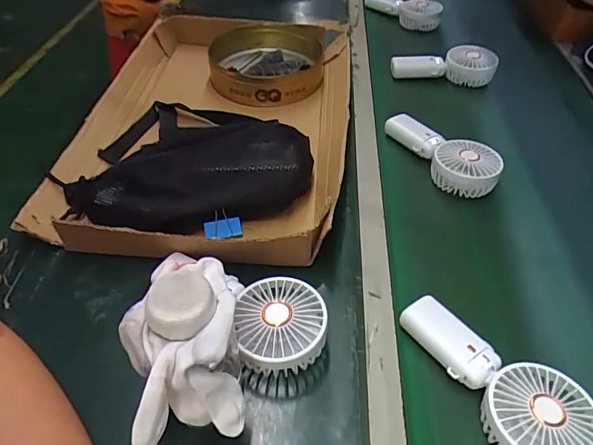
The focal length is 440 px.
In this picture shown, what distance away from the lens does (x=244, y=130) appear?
1.770ft

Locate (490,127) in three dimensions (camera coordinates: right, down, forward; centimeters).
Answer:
(36.0, -17.7, 81.2)

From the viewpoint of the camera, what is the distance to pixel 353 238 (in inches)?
20.31

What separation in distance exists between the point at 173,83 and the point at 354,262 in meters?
0.462

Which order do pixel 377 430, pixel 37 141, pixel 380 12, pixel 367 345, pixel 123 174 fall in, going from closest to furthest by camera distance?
pixel 377 430 < pixel 367 345 < pixel 123 174 < pixel 380 12 < pixel 37 141

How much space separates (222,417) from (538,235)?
74.0 centimetres

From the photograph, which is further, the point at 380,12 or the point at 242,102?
the point at 380,12

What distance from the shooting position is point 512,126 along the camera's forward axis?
2.622 ft

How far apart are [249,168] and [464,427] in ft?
1.121

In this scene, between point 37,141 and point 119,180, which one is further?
point 37,141

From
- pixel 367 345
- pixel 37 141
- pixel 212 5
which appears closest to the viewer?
pixel 367 345

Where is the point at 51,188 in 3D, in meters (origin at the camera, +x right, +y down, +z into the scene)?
(-0.282, -0.039, 0.506)

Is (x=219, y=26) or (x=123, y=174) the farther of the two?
(x=219, y=26)

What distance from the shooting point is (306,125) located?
0.703 metres

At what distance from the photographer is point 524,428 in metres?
0.351

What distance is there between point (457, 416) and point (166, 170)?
1.249ft

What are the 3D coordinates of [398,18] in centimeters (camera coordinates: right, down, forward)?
(22.4, -44.8, 96.2)

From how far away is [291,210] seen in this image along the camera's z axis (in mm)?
518

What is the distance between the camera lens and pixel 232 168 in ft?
1.658

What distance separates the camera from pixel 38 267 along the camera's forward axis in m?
0.466

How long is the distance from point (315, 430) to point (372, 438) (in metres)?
0.049

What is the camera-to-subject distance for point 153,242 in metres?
0.442

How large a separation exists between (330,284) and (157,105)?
1.209 ft
